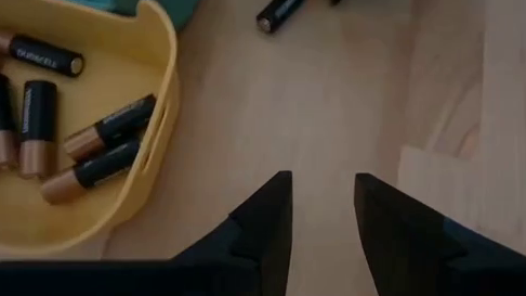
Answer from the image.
> What is the maximum extent of the black-and-copper cylindrical battery at (x=39, y=124)? Tell me briefly.
At full length, the black-and-copper cylindrical battery at (x=39, y=124) measures close to 1.9 in.
